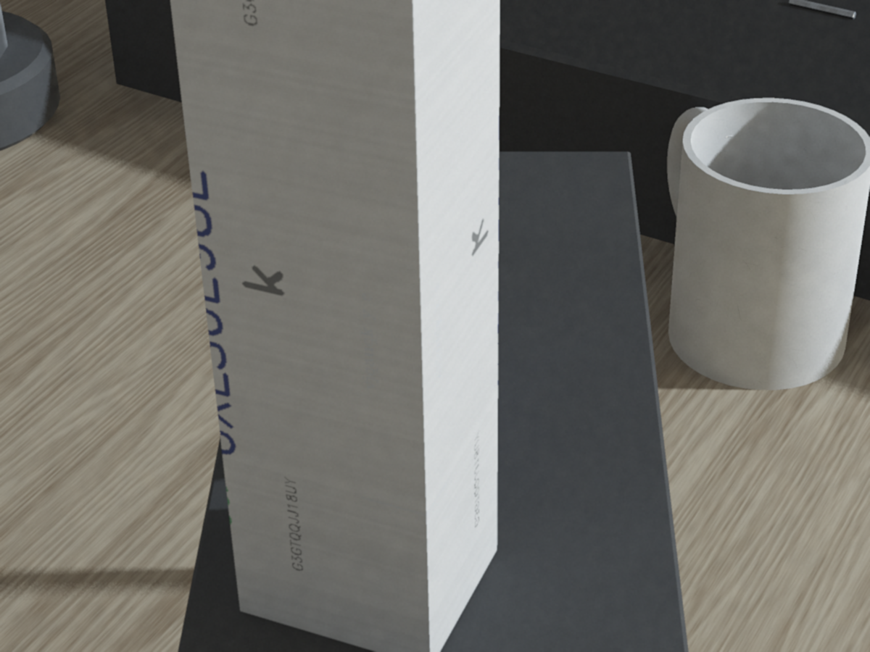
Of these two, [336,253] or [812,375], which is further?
[812,375]

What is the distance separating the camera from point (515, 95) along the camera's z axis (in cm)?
78.4

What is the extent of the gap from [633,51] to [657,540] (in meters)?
0.56

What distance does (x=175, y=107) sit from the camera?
89.0cm

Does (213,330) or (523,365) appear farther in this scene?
(523,365)

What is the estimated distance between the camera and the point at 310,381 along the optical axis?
13.39 inches

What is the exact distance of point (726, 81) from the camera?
0.90 metres

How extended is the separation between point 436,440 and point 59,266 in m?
0.47

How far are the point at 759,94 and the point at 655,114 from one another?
0.15 meters

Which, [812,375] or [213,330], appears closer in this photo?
[213,330]

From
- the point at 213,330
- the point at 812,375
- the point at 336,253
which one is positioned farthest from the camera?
the point at 812,375

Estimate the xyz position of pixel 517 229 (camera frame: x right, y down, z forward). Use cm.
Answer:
(2.4, -2.8, 51.1)

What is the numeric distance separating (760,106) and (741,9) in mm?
275

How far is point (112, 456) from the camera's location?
2.207ft

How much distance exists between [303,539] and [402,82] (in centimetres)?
11.4

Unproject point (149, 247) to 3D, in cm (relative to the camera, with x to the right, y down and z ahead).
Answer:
(-12.6, -3.5, 78.8)

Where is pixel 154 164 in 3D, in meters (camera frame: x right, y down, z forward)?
(-0.133, -0.077, 0.845)

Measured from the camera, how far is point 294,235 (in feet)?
1.05

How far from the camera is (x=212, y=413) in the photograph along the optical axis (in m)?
0.69

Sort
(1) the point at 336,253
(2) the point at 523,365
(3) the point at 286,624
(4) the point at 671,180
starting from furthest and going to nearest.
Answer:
(4) the point at 671,180 → (2) the point at 523,365 → (3) the point at 286,624 → (1) the point at 336,253

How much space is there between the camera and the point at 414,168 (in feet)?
0.99

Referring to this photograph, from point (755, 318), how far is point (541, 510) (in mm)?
286

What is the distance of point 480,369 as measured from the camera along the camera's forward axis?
36.1 cm
